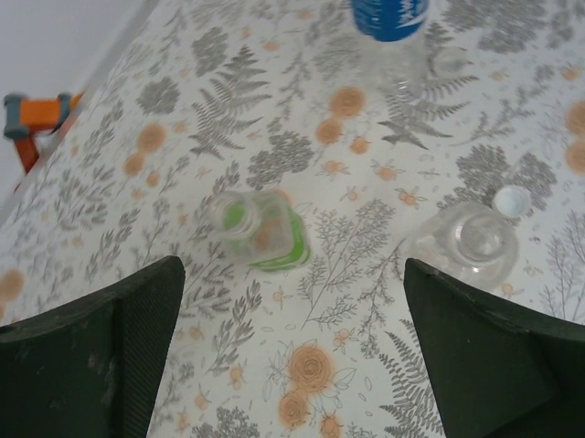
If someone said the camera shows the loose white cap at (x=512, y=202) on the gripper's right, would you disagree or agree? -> agree
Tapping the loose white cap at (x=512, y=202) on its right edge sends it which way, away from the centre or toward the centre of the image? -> toward the centre
